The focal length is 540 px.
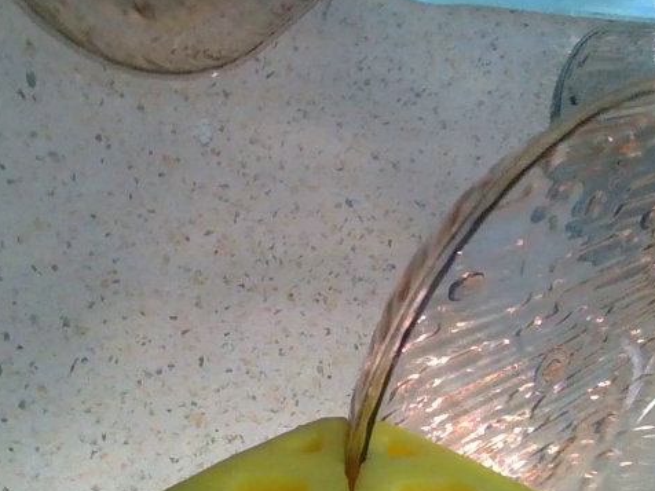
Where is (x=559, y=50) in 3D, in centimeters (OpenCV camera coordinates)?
(13.5, -11.4, 30.8)

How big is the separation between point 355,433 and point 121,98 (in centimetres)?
17.6

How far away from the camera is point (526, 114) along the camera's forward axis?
0.298 metres

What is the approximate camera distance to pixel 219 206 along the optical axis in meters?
0.226

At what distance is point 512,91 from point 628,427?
19.8 cm

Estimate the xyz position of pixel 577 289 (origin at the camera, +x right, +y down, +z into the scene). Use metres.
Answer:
(0.058, 0.010, 0.122)

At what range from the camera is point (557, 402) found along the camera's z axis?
0.442 ft

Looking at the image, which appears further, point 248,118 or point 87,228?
point 248,118

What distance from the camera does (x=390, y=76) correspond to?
260mm

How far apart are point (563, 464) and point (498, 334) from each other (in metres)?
0.056

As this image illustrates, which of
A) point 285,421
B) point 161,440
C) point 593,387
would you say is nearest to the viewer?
point 593,387

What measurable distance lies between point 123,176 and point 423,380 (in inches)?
5.96

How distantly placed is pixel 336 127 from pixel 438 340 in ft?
0.524

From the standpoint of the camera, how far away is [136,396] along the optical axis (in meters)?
0.214

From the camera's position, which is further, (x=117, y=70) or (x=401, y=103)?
(x=401, y=103)

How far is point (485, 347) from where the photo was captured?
0.379 feet

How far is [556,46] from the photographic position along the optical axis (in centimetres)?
30.7

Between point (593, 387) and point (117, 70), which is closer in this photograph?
point (593, 387)

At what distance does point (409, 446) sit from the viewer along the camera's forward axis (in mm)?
78

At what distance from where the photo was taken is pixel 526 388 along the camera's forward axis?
12.7cm

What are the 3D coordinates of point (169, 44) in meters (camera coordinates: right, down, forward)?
(-0.063, -0.080, 0.216)

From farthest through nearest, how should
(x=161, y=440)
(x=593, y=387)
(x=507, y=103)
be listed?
(x=507, y=103) → (x=161, y=440) → (x=593, y=387)

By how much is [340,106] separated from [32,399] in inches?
6.87
